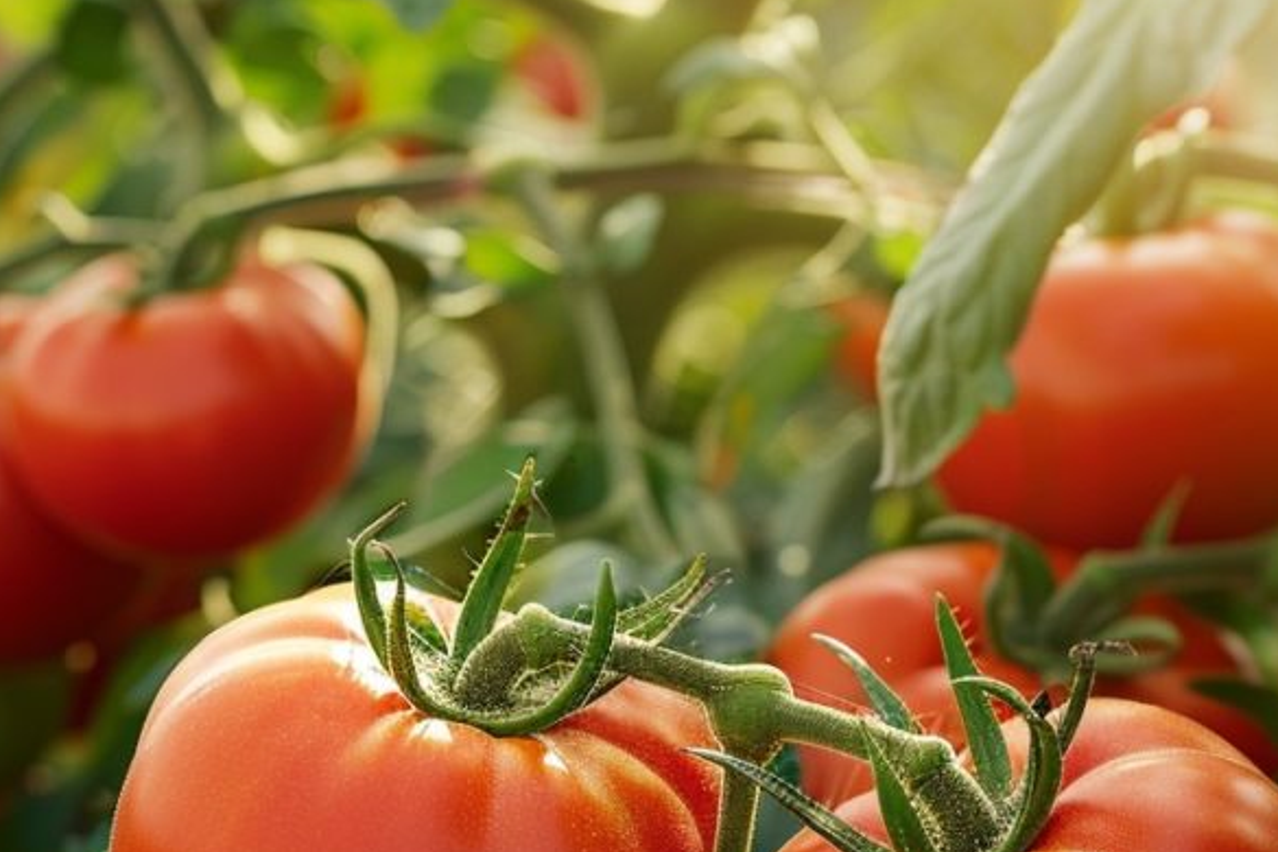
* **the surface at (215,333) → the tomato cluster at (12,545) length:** 6.9cm
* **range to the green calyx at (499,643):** 51.2cm
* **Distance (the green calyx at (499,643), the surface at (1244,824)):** 10.2cm
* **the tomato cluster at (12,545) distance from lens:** 75.0cm
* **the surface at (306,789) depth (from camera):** 50.3cm
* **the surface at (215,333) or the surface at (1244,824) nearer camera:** the surface at (1244,824)
